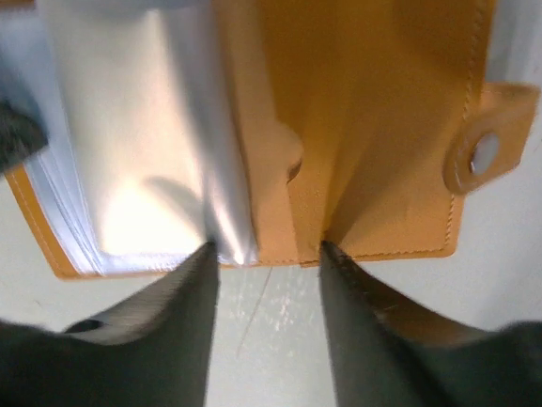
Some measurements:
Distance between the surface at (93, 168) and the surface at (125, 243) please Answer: They're about 3.2 cm apart.
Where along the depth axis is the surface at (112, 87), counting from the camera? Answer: Somewhere near 11.4 cm.
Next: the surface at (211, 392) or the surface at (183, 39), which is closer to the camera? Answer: The surface at (183, 39) is in front.
